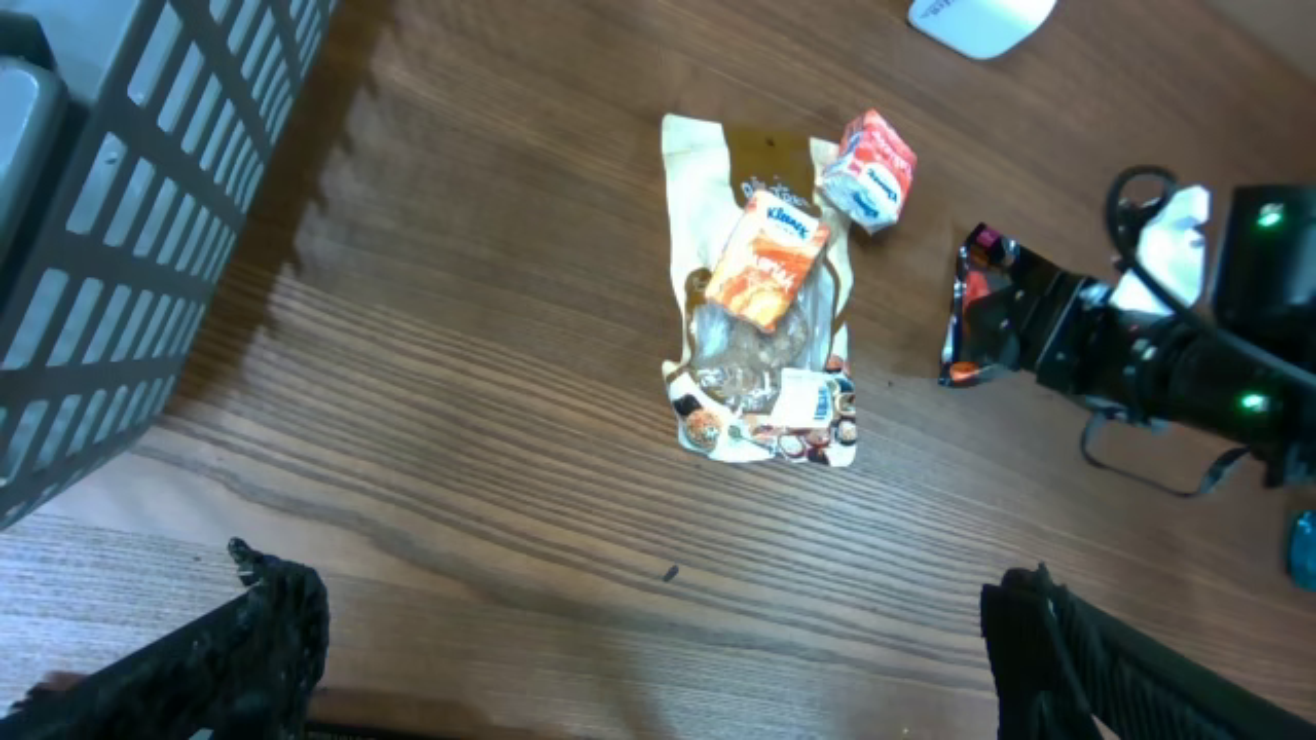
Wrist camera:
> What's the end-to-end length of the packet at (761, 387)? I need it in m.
0.224 meters
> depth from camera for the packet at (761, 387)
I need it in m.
0.434 meters
